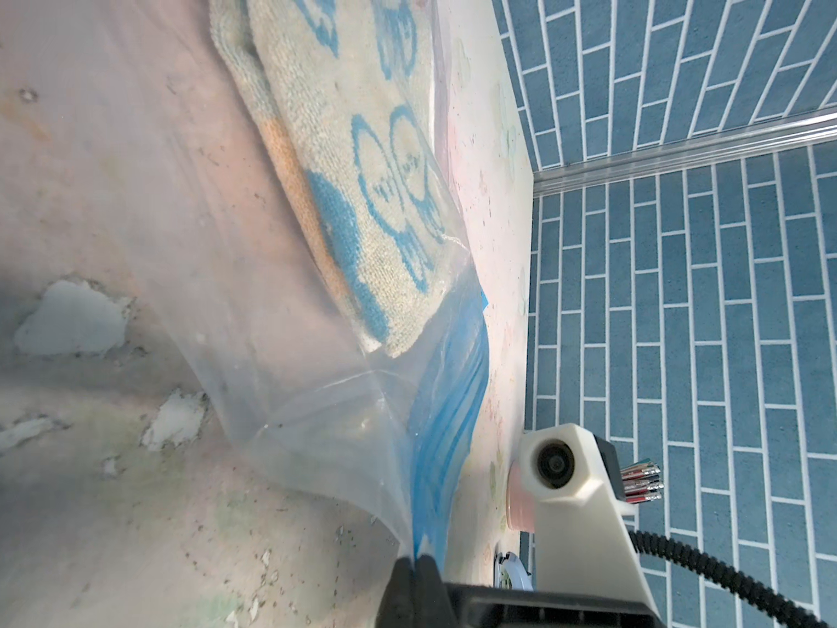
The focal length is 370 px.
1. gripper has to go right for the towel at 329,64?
No.
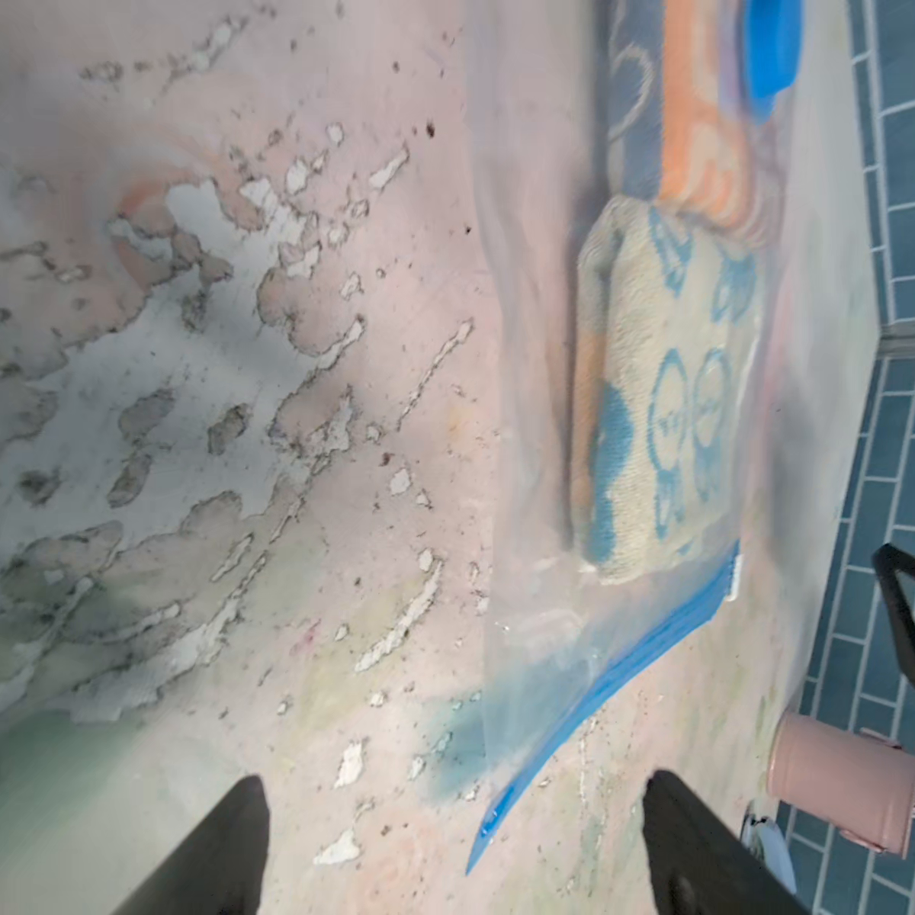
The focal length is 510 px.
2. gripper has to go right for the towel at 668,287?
Yes.
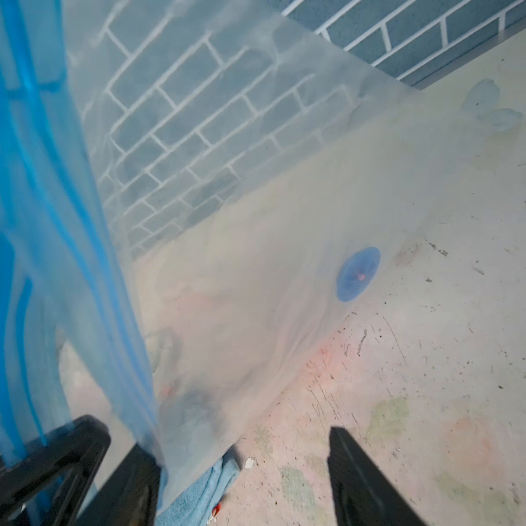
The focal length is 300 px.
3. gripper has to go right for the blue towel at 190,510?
No.
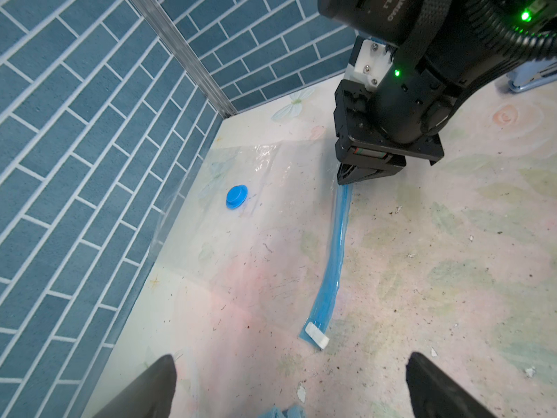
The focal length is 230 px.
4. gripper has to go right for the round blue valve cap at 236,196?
No.
